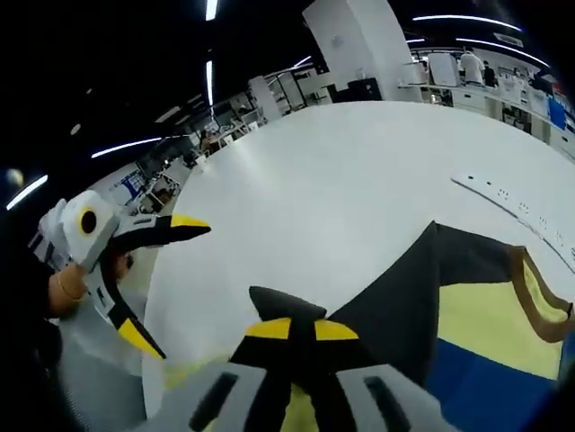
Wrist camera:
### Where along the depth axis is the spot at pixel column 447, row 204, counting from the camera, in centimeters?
19.3

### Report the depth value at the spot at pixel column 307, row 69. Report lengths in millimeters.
4339

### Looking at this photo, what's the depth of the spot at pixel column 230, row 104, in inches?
189.7

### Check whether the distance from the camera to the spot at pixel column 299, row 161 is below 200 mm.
No

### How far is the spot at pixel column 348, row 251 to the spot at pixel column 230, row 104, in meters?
6.546

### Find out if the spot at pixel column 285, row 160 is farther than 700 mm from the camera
No

